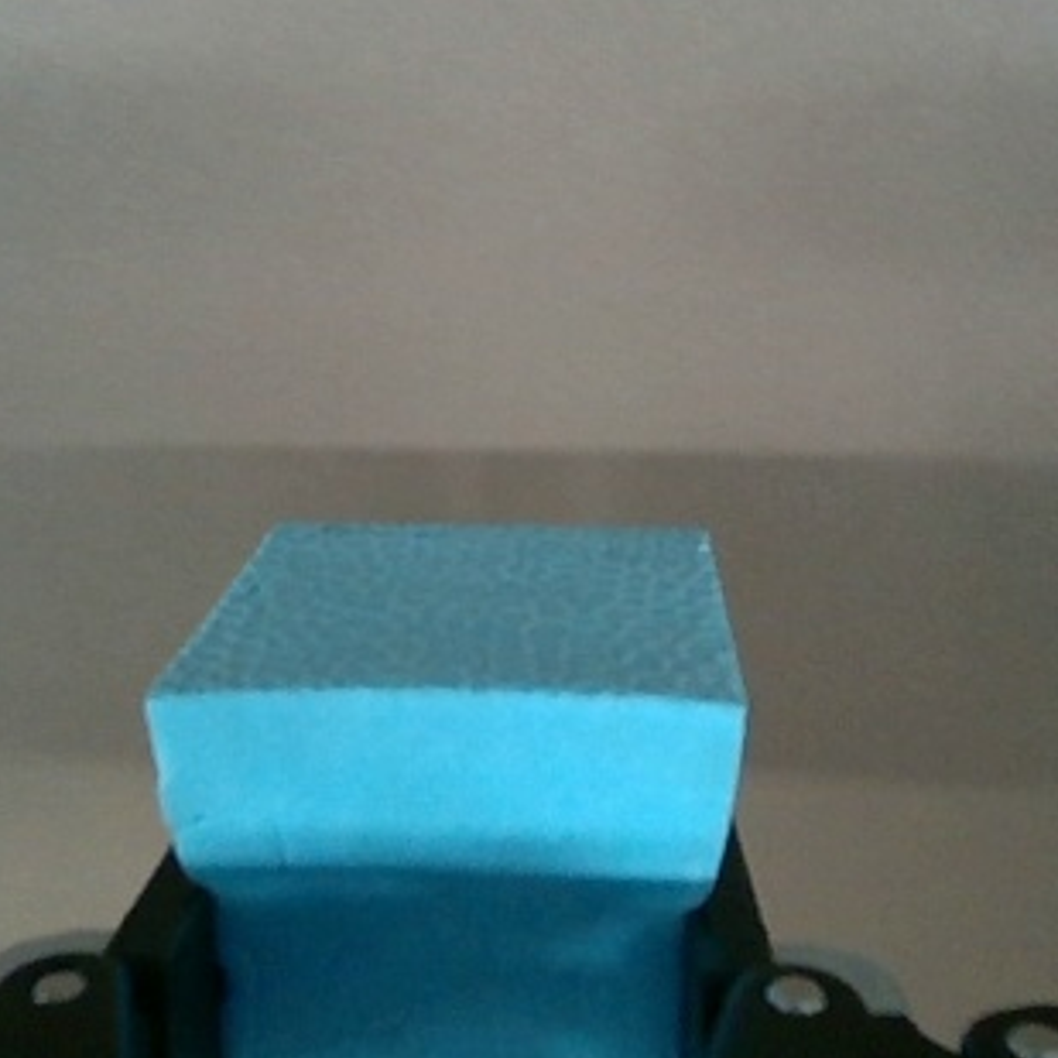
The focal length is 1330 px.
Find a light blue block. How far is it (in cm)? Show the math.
Location: (446, 744)
Edges: (196, 874), (713, 874)
Span in pixels = 713 - 196 = 517 px
Actual span ≈ 5.3 cm
Depth = focal length × actual span / span in pixels = 1330 × 5.3 / 517 = 13.6 cm
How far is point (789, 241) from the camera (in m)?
0.224
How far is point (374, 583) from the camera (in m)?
0.154
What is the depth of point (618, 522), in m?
0.241
